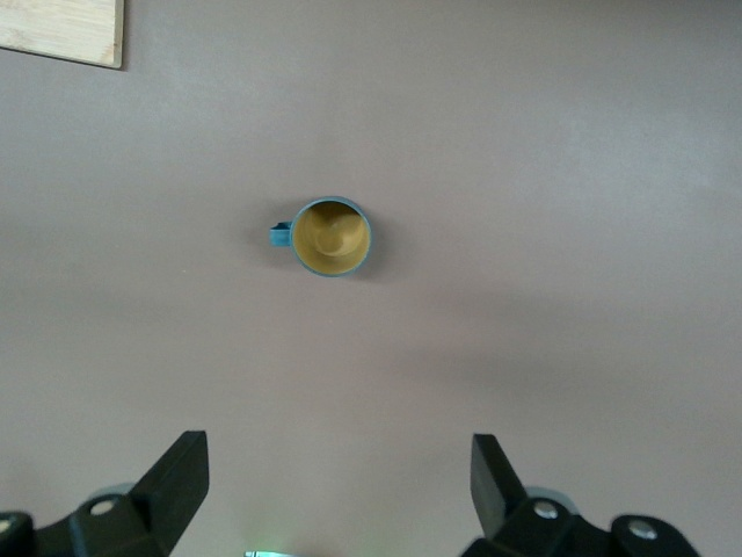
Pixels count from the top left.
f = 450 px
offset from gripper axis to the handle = 3 inches left, 3 inches up
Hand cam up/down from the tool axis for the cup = Up
